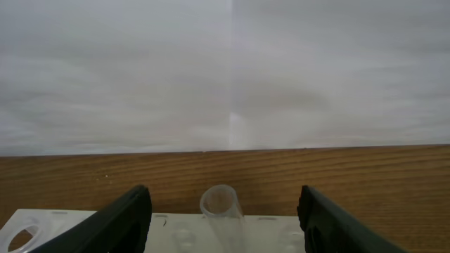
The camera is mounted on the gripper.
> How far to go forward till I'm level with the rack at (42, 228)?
1.4 cm
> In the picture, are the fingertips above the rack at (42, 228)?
Yes
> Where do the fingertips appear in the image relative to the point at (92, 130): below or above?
Below
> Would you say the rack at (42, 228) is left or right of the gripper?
Left
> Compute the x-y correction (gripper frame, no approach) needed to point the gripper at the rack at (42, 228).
10.6 cm to the left and 4.0 cm down
